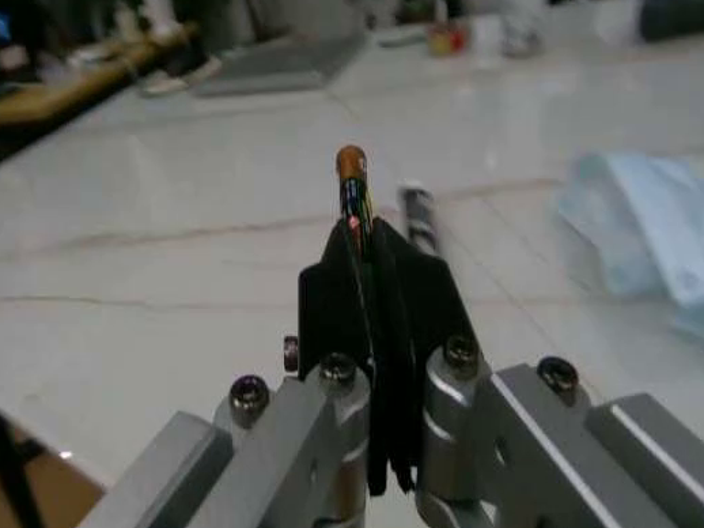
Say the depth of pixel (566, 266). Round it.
It's roughly 31 centimeters from the lens.

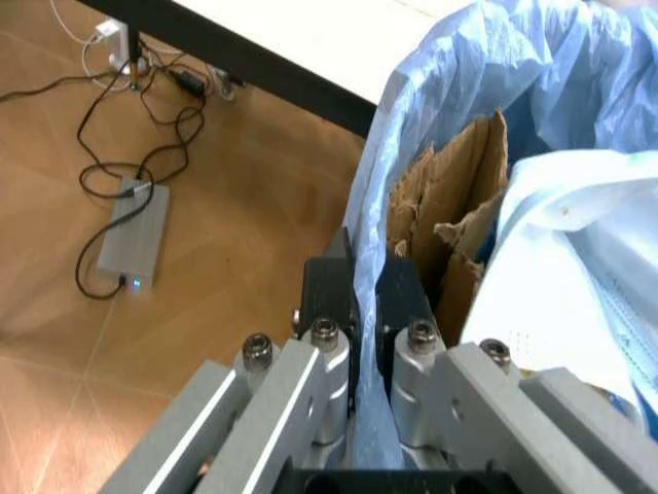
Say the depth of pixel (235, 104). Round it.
It's roughly 140 centimeters from the lens.

